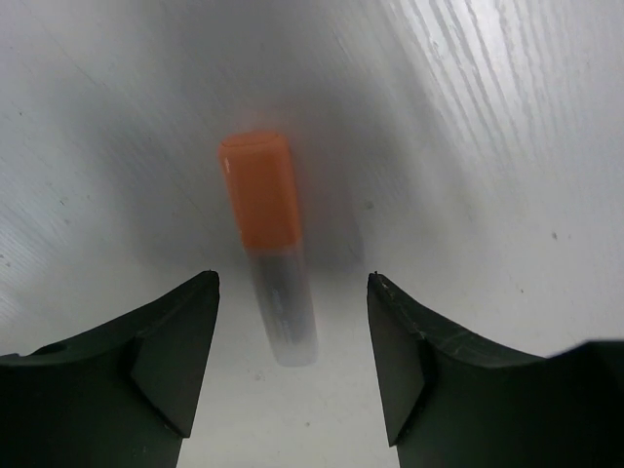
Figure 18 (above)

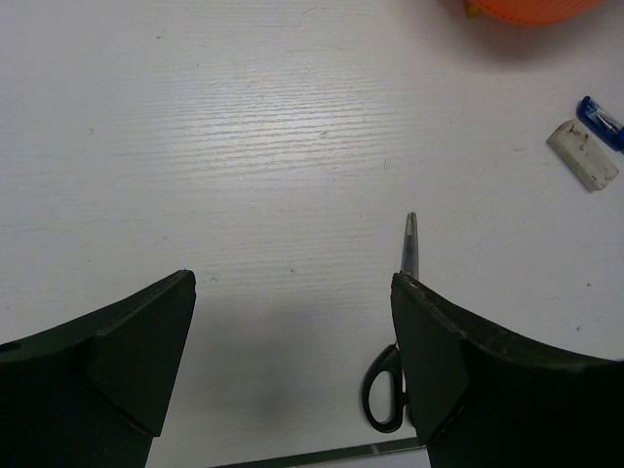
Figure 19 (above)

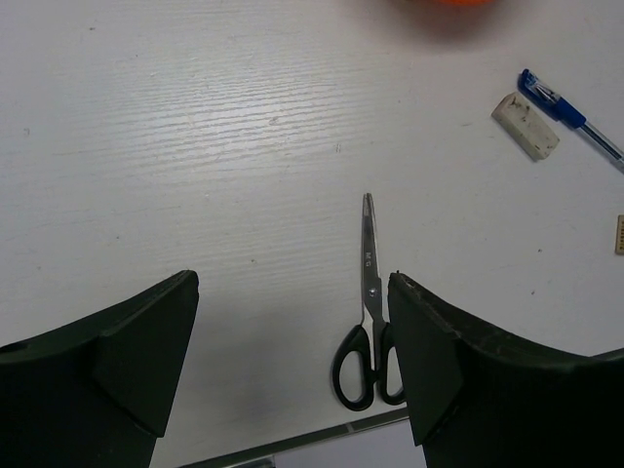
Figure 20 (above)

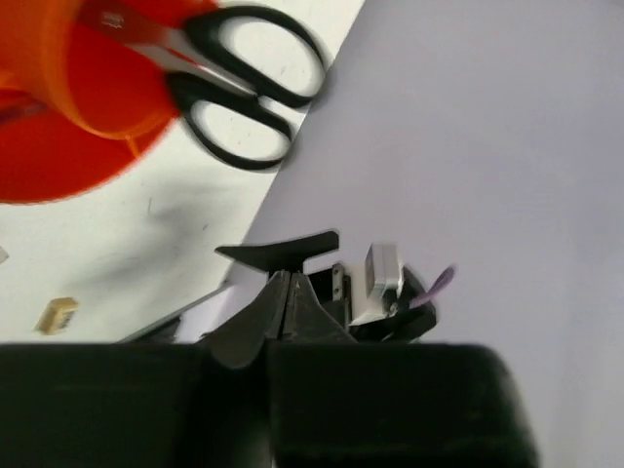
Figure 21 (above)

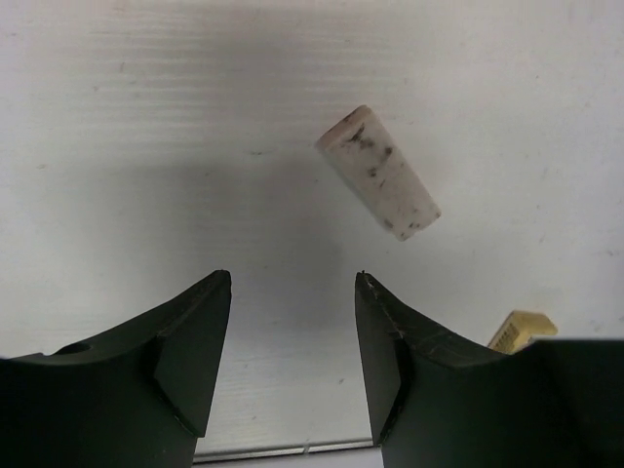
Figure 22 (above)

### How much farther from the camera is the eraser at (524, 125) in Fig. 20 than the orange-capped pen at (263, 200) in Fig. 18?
6.1 inches

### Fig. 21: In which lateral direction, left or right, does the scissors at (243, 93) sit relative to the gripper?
left

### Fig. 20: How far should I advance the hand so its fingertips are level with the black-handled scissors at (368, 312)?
2.1 inches

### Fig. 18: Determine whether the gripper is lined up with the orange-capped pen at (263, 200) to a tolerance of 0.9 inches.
no

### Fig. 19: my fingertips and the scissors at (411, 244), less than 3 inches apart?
no

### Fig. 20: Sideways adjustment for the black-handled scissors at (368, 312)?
2.0 inches right

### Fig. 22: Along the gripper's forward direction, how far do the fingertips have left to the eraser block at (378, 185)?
0.9 inches

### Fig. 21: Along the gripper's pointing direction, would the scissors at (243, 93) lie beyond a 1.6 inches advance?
yes

